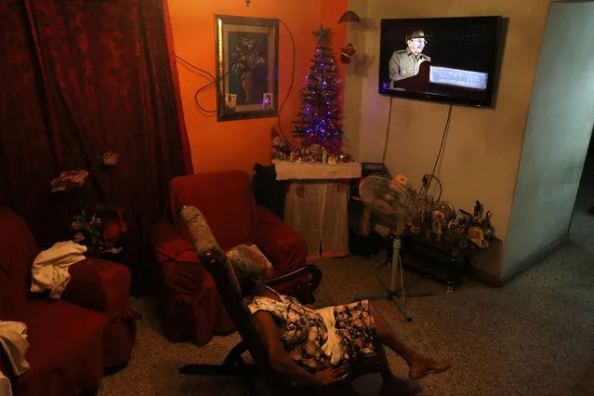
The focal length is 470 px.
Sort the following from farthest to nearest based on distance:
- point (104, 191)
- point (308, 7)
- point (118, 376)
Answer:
point (308, 7)
point (104, 191)
point (118, 376)

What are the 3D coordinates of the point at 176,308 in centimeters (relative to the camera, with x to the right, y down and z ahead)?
(-73, 67, 285)

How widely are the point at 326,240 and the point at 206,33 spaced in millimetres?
1923

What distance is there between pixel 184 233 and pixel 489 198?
7.43 ft

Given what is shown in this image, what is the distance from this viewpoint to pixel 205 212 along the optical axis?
3332 mm

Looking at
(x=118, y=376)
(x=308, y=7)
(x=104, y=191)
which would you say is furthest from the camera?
(x=308, y=7)

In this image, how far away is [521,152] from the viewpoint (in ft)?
10.9

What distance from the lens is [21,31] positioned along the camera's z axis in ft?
8.79

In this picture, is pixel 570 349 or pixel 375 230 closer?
pixel 570 349

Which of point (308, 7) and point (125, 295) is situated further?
point (308, 7)

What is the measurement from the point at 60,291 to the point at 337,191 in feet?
7.20

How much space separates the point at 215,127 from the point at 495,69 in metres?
2.13

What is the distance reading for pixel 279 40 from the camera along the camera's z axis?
12.9 ft

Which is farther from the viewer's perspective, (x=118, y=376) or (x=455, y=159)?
(x=455, y=159)

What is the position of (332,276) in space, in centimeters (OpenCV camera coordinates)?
(28, 63, 375)

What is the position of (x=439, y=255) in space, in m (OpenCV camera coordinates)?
(1.18, 0.47, 3.88)

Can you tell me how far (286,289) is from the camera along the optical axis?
3154 mm

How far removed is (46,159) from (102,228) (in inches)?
21.7

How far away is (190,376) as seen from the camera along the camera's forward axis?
8.68 ft

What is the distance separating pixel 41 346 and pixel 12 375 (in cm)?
20

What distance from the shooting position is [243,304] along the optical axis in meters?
1.94

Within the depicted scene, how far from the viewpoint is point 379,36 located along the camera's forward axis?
3.96 meters

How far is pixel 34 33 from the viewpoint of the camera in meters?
2.69
